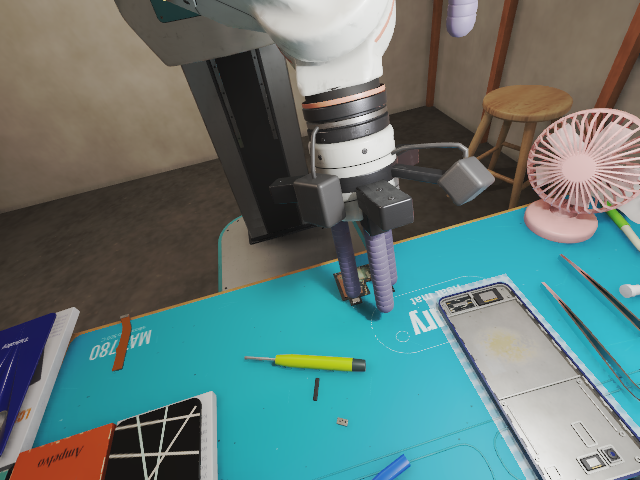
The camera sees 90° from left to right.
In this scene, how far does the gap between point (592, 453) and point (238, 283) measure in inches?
35.06

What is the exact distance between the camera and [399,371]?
286 mm

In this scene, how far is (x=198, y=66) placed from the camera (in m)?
0.742

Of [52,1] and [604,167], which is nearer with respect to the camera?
[604,167]

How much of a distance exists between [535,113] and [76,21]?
7.005 ft

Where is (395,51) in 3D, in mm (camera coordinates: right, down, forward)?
(486, -1214, 2048)

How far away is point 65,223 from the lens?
1.901 m

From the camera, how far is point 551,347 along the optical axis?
0.910ft

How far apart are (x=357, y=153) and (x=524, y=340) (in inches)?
8.90

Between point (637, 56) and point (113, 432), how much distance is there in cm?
161.2

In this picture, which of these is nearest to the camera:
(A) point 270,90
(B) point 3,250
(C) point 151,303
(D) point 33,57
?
(A) point 270,90

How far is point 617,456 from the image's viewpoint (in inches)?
8.47

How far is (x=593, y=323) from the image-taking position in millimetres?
291

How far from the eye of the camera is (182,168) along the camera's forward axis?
2.193 m

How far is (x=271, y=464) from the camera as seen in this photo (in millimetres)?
249

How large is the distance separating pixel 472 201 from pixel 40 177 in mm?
2567

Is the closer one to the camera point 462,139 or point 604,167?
point 604,167

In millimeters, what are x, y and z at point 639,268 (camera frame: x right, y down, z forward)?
(326, 29, 324)

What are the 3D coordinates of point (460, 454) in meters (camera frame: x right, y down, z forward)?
(0.104, 0.159, 0.235)

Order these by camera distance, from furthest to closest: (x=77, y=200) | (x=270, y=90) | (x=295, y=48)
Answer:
(x=77, y=200) → (x=270, y=90) → (x=295, y=48)

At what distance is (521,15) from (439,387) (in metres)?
1.775

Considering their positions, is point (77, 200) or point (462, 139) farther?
point (77, 200)

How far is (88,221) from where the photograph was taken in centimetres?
187.9
